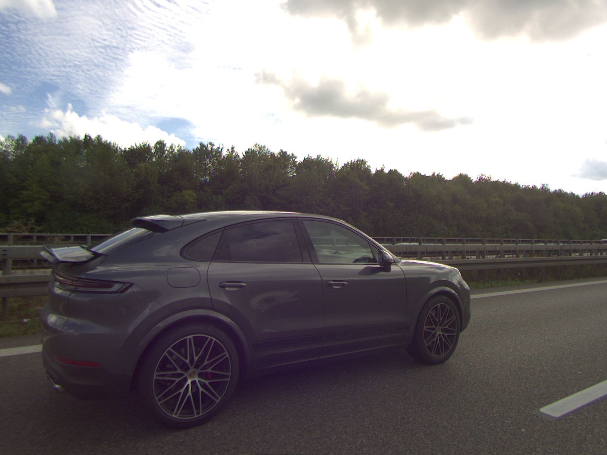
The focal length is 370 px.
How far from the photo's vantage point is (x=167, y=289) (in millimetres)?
2669

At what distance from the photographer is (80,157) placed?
169 feet

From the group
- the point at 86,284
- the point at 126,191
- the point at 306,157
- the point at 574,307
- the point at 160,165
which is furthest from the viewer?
the point at 306,157

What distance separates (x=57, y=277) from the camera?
232 centimetres

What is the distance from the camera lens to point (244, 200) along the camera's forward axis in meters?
59.8

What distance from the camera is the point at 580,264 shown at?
1496cm

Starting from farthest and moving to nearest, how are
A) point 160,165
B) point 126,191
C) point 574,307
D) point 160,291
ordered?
point 160,165 > point 126,191 > point 574,307 > point 160,291

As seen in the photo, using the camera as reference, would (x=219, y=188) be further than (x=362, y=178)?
No

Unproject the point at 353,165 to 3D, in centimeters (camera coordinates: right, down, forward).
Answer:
(1048, -1261, 7927)

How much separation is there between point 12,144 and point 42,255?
72352mm

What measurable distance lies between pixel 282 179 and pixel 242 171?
7706 millimetres

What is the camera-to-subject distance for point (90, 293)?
237cm

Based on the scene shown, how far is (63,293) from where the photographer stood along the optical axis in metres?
2.23

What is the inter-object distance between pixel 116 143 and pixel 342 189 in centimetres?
4302

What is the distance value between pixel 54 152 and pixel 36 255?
6332 cm

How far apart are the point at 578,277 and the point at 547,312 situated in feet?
24.7

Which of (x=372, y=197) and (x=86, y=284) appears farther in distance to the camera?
(x=372, y=197)

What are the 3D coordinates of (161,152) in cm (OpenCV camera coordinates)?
(-2647, -1353, 6858)

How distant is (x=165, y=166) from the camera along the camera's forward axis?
201 ft

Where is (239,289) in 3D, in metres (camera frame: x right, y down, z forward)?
(-0.51, 0.47, 2.94)

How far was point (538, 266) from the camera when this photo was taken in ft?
41.9

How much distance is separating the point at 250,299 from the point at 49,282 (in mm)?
1414

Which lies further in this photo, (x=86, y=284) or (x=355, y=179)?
(x=355, y=179)
